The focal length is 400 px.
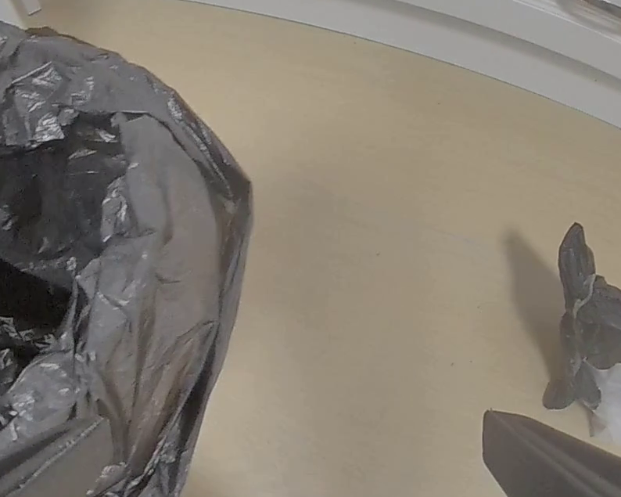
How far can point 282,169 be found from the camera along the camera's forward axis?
440 millimetres

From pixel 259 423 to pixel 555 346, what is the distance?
29.1 centimetres

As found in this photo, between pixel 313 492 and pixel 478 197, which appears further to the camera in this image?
pixel 478 197

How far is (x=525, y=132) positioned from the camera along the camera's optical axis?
18.60 inches

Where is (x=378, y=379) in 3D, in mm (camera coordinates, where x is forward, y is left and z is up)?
(352, -61, -116)

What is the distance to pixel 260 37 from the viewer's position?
0.527 m

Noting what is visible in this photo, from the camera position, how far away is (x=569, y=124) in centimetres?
48.2

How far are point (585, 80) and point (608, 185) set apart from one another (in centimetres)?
13.9

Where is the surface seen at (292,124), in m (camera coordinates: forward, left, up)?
(0.465, 0.020, 0.145)

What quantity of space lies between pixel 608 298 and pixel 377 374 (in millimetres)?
201

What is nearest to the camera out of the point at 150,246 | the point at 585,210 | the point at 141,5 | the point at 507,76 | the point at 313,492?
the point at 150,246

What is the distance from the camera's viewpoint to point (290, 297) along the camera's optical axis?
382 millimetres

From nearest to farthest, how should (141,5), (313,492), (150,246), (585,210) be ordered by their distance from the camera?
(150,246), (313,492), (585,210), (141,5)

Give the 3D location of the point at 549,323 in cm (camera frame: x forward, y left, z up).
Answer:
(37.5, -24.0, -7.7)

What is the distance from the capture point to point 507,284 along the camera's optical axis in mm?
391

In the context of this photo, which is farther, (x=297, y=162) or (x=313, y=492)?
(x=297, y=162)

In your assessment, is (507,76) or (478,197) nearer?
(478,197)

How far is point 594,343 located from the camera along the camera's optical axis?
0.888ft

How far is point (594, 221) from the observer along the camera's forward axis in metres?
0.424

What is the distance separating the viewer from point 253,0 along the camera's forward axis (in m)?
0.525

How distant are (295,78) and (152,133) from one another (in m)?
0.394

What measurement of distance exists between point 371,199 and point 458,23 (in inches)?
10.18

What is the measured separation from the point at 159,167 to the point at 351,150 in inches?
13.22
